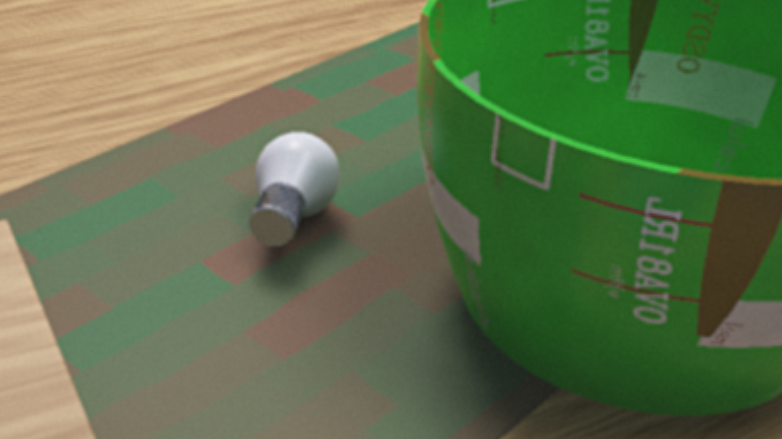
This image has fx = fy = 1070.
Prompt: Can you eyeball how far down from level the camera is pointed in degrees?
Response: 34

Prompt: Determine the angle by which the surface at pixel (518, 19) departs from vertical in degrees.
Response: 6

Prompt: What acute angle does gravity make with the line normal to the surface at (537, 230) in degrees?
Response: 81

